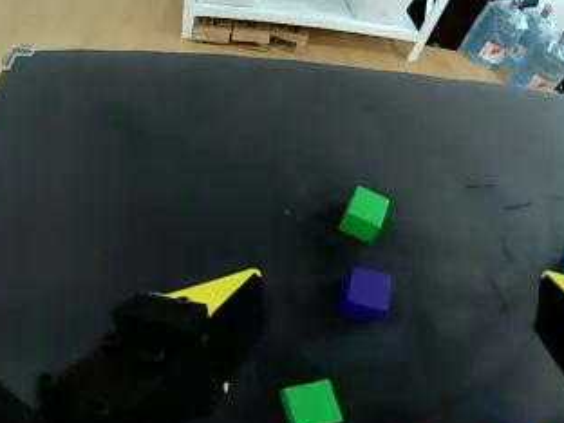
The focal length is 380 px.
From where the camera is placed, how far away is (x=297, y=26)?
5.327 ft

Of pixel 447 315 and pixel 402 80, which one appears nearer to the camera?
pixel 447 315

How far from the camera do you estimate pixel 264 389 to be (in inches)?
9.72

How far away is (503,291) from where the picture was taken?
1.016 ft

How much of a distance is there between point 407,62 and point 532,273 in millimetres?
1676

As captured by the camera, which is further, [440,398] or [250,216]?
[250,216]

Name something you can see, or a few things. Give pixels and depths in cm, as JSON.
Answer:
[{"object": "green cube", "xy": [364, 214], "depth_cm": 29.9}, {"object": "purple cube", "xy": [367, 293], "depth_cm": 26.3}]

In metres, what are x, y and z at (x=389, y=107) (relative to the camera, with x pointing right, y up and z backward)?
(0.122, 0.119, -0.412)

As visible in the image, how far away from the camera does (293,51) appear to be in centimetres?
160.5

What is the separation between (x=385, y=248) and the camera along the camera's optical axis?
319 mm

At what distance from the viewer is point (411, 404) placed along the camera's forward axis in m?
0.251

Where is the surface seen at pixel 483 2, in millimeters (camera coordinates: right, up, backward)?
(1042, 1121, -1604)

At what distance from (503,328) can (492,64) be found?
82.38 inches

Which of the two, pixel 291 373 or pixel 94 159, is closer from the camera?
pixel 291 373

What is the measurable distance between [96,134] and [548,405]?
472 millimetres

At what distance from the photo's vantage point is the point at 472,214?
352 mm

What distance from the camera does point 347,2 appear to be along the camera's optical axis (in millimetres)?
1606

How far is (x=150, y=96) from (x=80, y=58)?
111 millimetres
